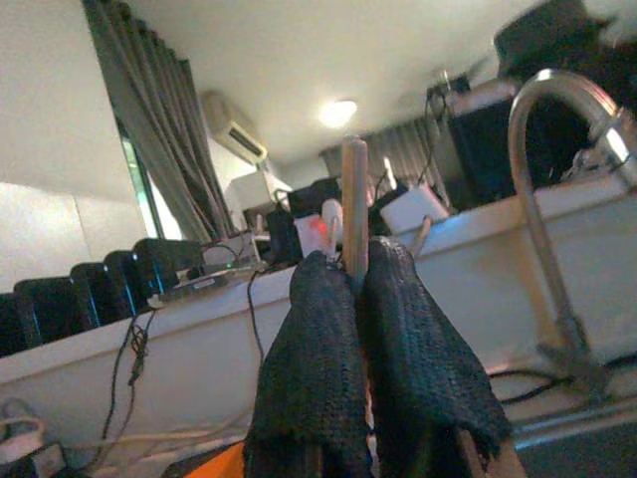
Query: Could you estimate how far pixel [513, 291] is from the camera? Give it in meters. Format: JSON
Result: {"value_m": 0.490}
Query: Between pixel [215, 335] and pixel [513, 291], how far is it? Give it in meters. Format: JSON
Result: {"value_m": 0.385}
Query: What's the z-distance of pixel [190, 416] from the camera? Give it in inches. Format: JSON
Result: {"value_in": 21.1}
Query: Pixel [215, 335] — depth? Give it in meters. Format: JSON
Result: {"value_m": 0.537}
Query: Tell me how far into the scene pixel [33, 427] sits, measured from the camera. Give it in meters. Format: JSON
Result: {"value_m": 0.565}
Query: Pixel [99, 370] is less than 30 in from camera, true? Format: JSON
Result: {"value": true}
